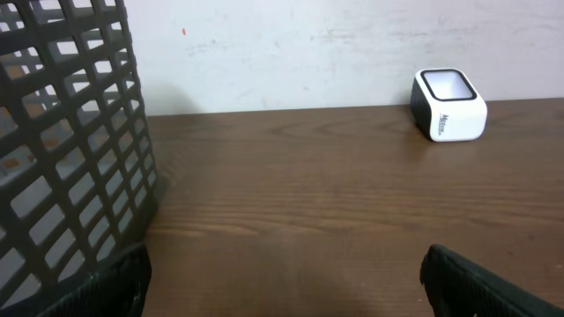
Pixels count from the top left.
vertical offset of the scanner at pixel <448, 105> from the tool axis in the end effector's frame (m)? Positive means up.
-0.048
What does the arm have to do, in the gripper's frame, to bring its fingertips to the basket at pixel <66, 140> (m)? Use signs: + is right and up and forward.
(-0.143, +0.001, +0.102)
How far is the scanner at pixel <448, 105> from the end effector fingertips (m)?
0.450
